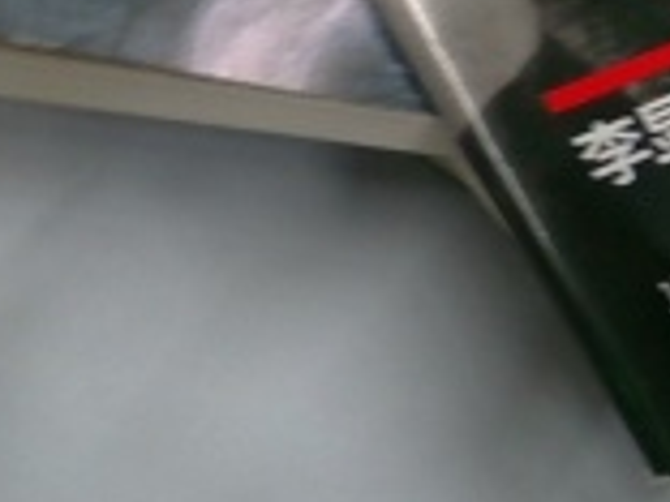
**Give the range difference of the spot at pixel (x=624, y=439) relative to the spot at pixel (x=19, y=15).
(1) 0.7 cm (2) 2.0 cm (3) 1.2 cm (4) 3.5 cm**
(4)

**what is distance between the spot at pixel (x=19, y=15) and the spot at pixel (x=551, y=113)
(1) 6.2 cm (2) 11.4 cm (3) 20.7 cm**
(1)

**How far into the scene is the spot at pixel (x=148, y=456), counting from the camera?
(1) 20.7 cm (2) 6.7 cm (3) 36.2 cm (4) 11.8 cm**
(4)

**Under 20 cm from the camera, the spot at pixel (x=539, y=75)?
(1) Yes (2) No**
(1)

